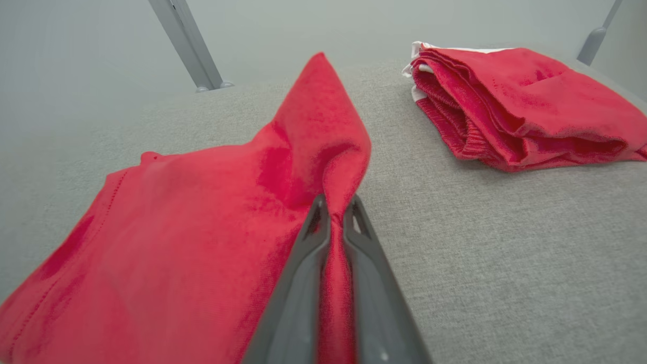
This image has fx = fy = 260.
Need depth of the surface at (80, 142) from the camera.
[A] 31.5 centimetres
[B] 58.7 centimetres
A
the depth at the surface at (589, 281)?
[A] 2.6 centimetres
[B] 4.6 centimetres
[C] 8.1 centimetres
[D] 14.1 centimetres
D
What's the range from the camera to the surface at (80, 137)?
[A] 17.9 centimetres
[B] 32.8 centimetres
B
